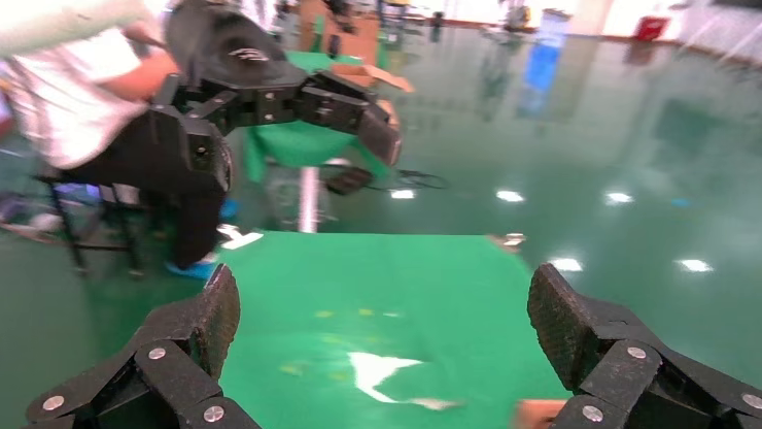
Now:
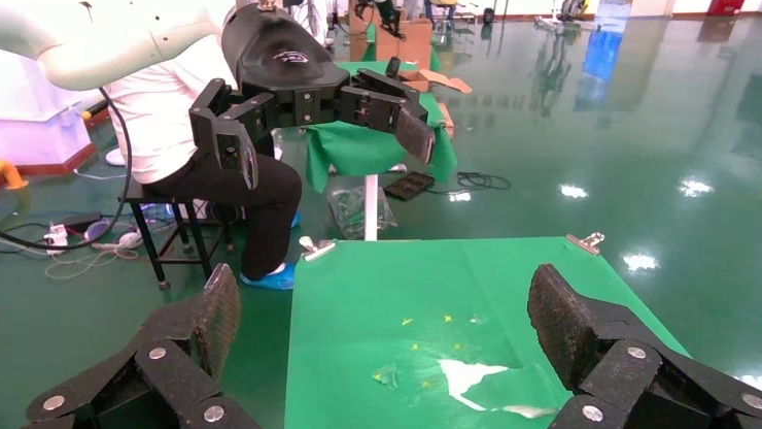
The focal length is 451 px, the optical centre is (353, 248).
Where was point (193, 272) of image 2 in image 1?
[117, 260]
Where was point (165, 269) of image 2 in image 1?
[86, 255]
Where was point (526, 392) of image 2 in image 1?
[433, 385]
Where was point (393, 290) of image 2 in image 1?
[314, 281]
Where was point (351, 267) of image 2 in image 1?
[275, 258]
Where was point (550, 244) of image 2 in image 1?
[470, 242]
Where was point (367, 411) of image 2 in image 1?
[273, 404]
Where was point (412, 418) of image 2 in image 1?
[319, 411]
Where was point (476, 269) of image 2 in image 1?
[398, 264]
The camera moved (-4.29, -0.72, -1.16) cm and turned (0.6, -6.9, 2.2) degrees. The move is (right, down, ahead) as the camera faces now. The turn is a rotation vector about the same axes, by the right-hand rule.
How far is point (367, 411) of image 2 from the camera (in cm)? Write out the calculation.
Same point in image 1: (273, 404)
Lens distortion: small
Without the rotation = (273, 404) rotated by (-0.6, 6.9, -2.2) degrees = (334, 409)
Parallax in x = 334 - 367 = -33 px
Pixels from centre = 334 - 353 = -19 px
Depth = (focal length * move right - pixels from centre * move ahead) / parallax = (451 * (-4.29) - (-19) * (-1.16)) / (-33) = (-1934.79 - 22.04) / (-33) = -1956.83 / (-33) = 59.3 cm
